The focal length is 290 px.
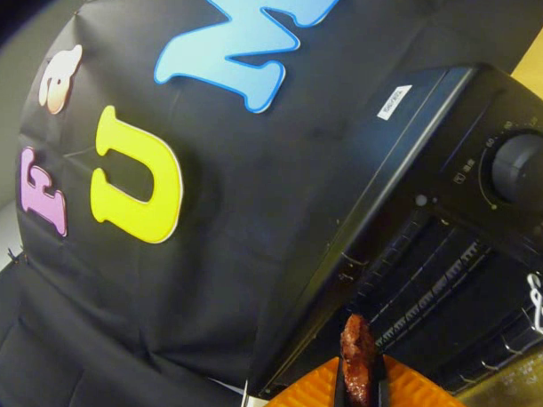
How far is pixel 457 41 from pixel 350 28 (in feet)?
0.572

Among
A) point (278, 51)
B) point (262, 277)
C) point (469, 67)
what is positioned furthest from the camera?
point (262, 277)

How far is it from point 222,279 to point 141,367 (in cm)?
58.8

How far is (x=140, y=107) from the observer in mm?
508

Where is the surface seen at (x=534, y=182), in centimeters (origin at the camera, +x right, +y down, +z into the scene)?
(9.7, -1.3, 7.4)

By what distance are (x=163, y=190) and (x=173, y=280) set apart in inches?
10.07

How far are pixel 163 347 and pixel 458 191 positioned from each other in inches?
37.58

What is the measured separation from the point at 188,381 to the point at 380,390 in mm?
992

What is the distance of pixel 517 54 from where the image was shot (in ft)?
0.928

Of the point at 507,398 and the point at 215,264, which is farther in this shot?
the point at 215,264

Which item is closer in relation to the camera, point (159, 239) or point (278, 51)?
point (278, 51)

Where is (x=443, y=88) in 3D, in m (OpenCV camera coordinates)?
(0.063, -0.055, 0.091)

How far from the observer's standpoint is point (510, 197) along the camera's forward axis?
0.084 metres

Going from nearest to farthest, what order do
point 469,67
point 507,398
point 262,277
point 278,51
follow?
point 469,67 → point 507,398 → point 278,51 → point 262,277

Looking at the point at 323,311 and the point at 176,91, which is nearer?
the point at 323,311

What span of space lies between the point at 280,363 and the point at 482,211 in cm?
17.1

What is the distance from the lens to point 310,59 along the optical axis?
0.421 meters

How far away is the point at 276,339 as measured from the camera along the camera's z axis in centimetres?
17.5

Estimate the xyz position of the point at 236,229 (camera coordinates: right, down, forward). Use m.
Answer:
(-0.070, 0.057, 0.570)

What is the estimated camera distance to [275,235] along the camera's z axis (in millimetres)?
560

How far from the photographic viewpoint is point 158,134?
1.724ft

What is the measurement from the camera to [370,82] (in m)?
0.412

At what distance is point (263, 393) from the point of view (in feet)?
0.672
